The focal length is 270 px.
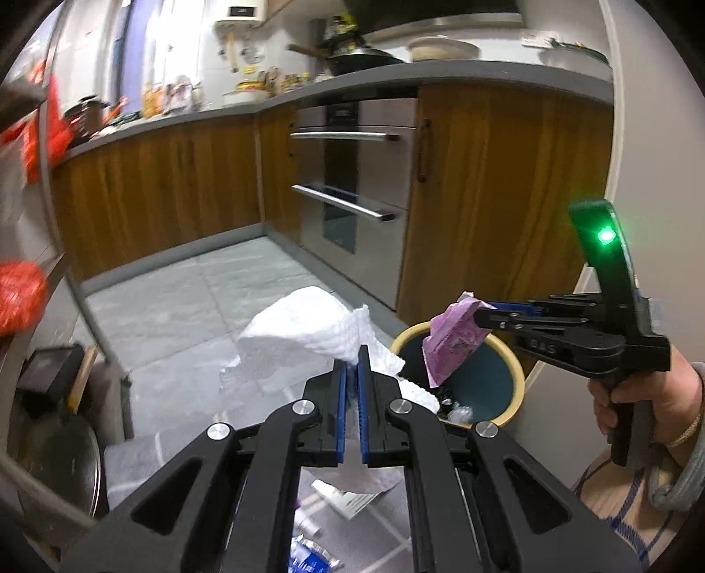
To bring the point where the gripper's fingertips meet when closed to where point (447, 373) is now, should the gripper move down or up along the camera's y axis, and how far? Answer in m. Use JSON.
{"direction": "down", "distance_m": 0.055}

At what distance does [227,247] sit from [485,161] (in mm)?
1425

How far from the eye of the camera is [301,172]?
0.999m

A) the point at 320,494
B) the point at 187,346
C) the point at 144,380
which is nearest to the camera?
the point at 320,494

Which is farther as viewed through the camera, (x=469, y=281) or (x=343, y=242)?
(x=343, y=242)

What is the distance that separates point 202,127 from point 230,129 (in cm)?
15.9

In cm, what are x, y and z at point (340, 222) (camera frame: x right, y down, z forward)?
(-3.0, -22.5, 89.8)

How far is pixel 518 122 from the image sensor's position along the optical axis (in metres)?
0.343

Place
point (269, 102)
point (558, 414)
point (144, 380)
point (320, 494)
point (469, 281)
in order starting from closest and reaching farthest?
point (320, 494), point (558, 414), point (469, 281), point (144, 380), point (269, 102)

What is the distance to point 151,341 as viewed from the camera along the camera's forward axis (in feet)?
2.599

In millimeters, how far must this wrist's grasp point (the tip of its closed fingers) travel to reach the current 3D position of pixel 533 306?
176

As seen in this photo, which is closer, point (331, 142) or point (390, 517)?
point (390, 517)

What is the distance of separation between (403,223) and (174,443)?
825mm

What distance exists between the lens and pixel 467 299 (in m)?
0.241

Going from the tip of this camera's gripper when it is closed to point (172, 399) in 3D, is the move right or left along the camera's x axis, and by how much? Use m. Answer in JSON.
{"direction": "left", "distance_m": 0.509}

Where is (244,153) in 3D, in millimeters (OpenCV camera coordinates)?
(-567, -735, 1263)

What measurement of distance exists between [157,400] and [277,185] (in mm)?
1065

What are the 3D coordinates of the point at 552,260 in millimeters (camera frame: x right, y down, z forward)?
(367, -52, 387)

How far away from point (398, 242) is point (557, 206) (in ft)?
1.387

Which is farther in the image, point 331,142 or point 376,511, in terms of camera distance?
point 331,142

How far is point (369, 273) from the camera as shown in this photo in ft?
2.822

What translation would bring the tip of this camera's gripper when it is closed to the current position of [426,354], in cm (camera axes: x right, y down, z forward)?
(8.0, 3.3, 13.8)

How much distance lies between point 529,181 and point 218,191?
4.614 feet

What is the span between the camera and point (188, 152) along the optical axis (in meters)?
1.067

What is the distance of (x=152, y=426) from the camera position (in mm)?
523

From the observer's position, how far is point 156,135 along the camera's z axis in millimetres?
911

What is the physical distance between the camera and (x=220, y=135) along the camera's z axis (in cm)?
112.8
